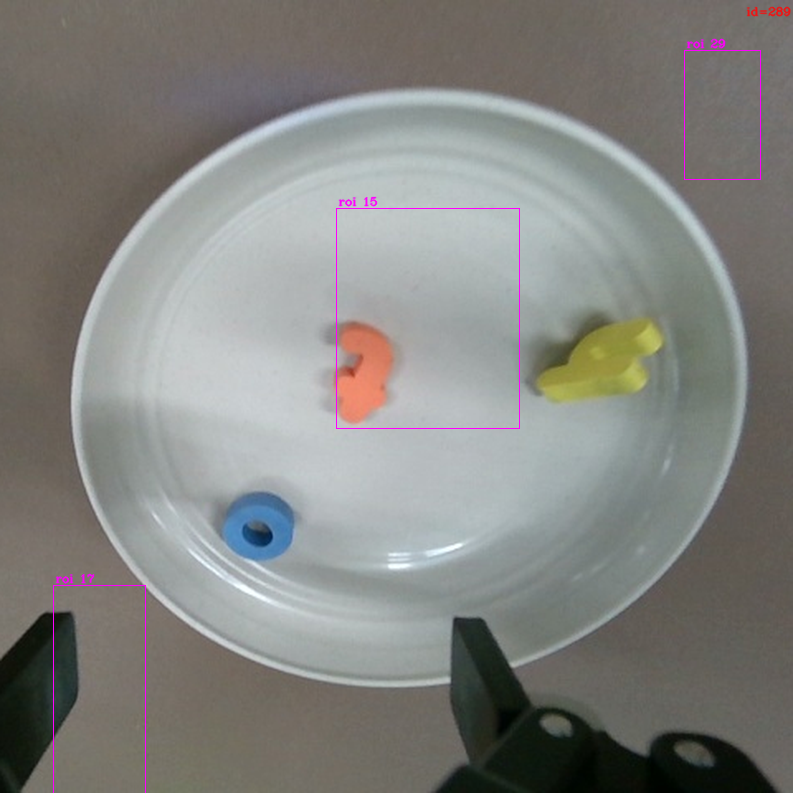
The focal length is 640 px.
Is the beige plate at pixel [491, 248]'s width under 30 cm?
yes
